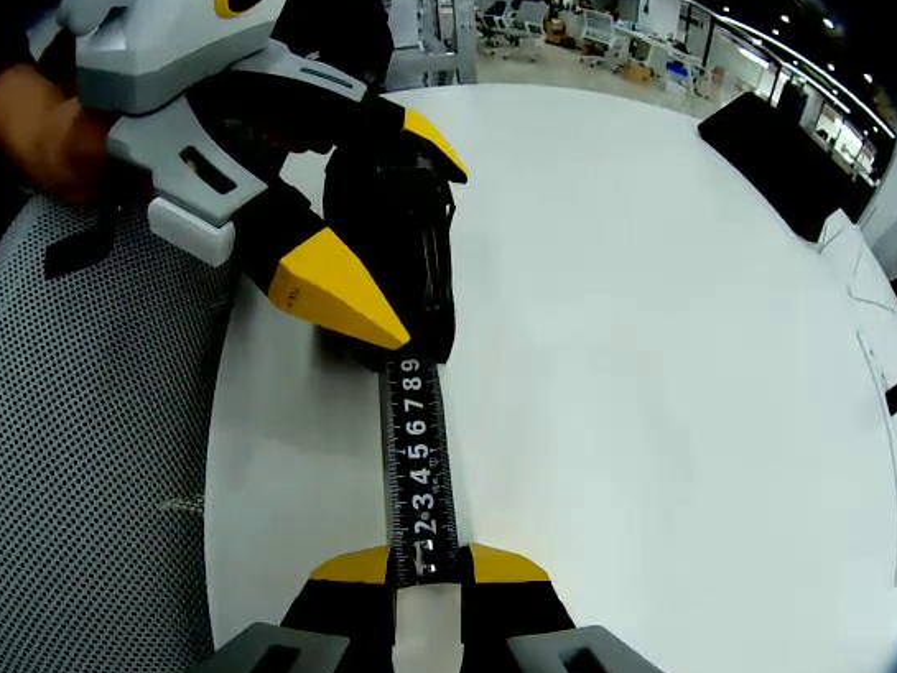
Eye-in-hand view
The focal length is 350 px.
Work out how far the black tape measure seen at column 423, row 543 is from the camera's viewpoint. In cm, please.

11 centimeters.

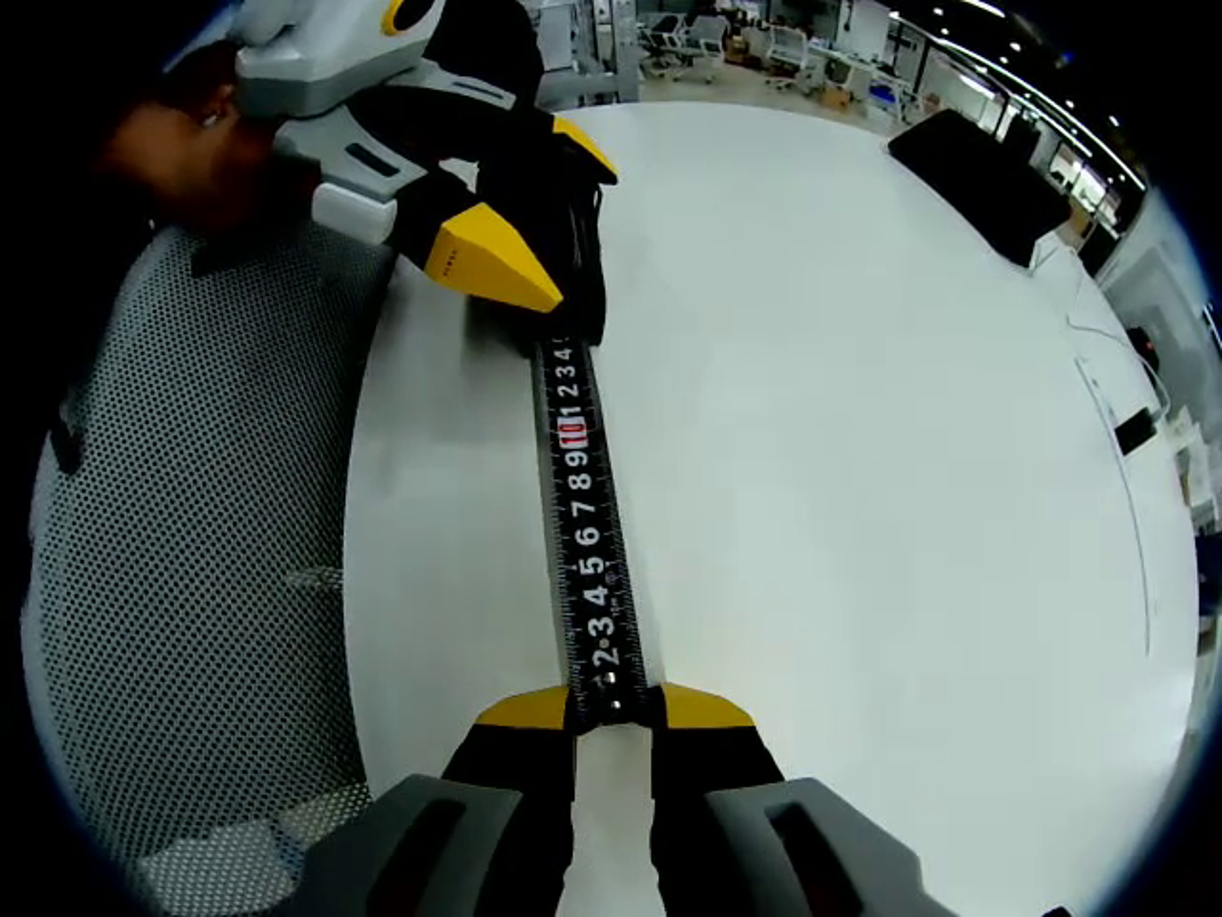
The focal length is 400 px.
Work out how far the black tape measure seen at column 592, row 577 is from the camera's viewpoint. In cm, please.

12 centimeters.

